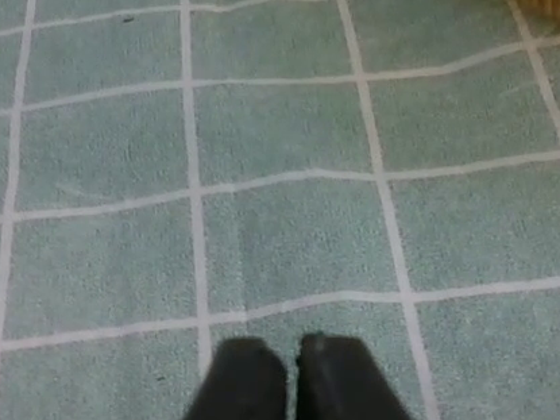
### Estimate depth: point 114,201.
Around 30.4 cm.

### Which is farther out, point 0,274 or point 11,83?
Point 11,83.

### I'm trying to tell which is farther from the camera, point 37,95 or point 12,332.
Point 37,95.

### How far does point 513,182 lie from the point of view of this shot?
Around 29.7 cm.

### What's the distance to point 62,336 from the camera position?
Around 27.6 cm.

